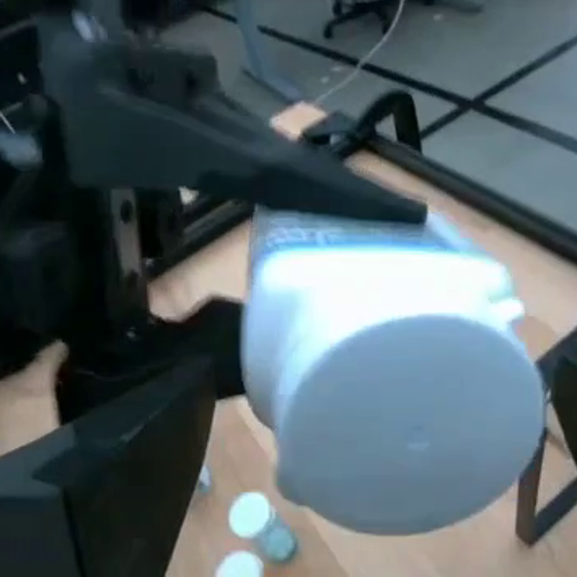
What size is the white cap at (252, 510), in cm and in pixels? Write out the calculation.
Physical span ≈ 2.7 cm
Edge pixels: (232, 530), (266, 497)
Span in the image = √((266 - 232)² + (530 - 497)²) = 47 px
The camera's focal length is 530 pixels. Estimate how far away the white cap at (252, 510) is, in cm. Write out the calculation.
Depth = focal length × physical span / span in the image = 530 × 2.7 / 47 = 30.4 cm
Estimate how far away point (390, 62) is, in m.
2.691
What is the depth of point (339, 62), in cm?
284.4
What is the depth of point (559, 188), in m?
1.749
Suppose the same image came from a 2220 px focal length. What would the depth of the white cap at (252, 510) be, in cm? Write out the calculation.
Depth = focal length × physical span / span in the image = 2220 × 2.7 / 47 = 127.5 cm
